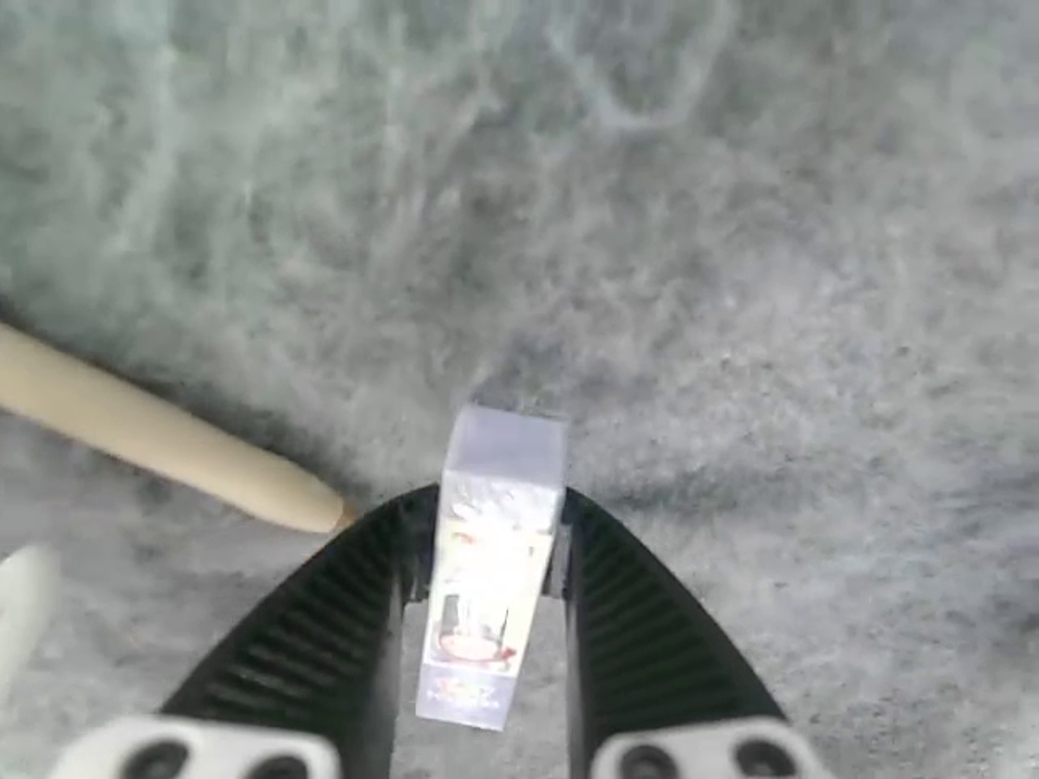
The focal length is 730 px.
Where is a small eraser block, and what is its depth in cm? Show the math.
Pixel: (489, 586)
Edge pixels: (434, 559), (544, 578)
Span in the image = √((544 − 434)² + (578 − 559)²) = 112 px
Real span ≈ 1.9 cm
Distance = focal length × real span / span in the image = 730 × 1.9 / 112 = 12.4 cm
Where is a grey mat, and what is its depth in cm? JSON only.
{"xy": [780, 244], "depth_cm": 13.4}
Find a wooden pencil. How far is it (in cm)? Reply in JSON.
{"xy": [164, 440], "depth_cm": 13.4}
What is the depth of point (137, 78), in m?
0.115
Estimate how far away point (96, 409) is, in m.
0.129
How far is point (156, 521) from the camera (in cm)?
15.9
